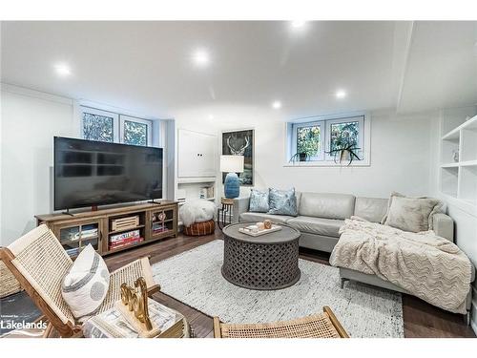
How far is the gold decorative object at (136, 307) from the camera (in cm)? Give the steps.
Edge pixels: (139, 277), (147, 330)
True size ≈ 25.3 cm
Size in pixels = √((147 − 139)² + (330 − 277)²) = 54 px
Focal length ≈ 230 px
Distance from the camera = focal length × true size / size in pixels = 230 × 25.3 / 54 = 107.8 cm
